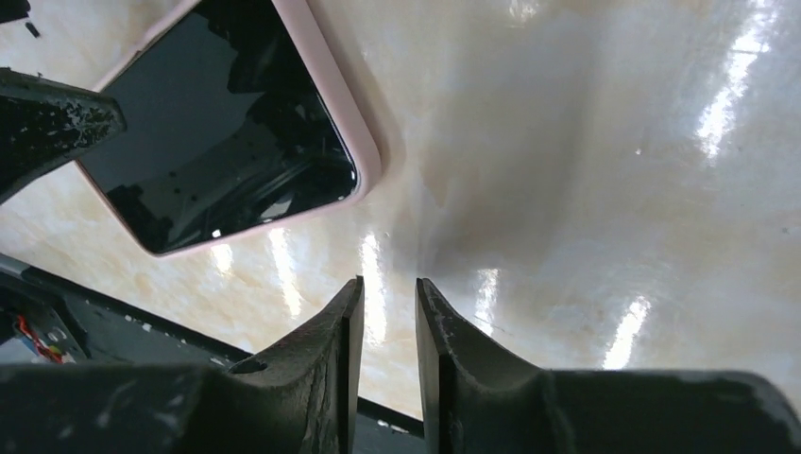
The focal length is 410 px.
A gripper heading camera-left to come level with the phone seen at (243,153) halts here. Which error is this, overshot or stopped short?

stopped short

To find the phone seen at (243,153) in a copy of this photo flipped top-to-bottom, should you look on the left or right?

left

